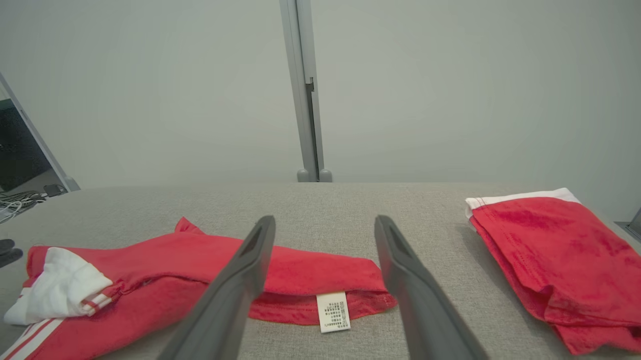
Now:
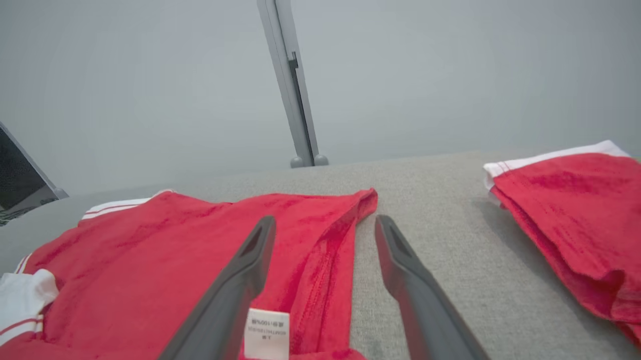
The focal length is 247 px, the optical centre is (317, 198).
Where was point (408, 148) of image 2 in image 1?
[406, 171]
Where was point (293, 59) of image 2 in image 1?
[310, 83]
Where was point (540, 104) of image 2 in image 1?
[526, 143]
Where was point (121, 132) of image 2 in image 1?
[140, 131]
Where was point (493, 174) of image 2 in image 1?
[472, 206]
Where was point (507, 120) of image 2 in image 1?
[496, 155]
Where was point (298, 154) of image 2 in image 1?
[305, 167]
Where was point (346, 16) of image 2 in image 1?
[361, 52]
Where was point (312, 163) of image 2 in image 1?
[317, 176]
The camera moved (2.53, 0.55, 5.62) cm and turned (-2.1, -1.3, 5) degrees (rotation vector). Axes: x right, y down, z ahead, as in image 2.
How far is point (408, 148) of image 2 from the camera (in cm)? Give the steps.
In image 1: (406, 171)
Lens distortion: small
Corrected for the turn = (406, 171) rotated by (2.1, 1.3, -5) degrees = (410, 154)
Shift in y = 154 - 148 = 6 px, too small to triangulate
Estimated depth ≈ 67.1 cm
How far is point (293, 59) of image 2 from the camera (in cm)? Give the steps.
In image 1: (310, 83)
Lens distortion: small
Corrected for the turn = (310, 83) rotated by (2.1, 1.3, -5) degrees = (305, 73)
Shift in y = 73 - 59 = 14 px
Pixels from centre = 73 - 198 = -125 px
Depth = (focal length · move down - pixels from centre · move ahead) / shift = (247 · 0.55 - (-125) · 5.62) / 14 = (135.85 - (-702.5)) / 14 = 838.35 / 14 = 59.9 cm
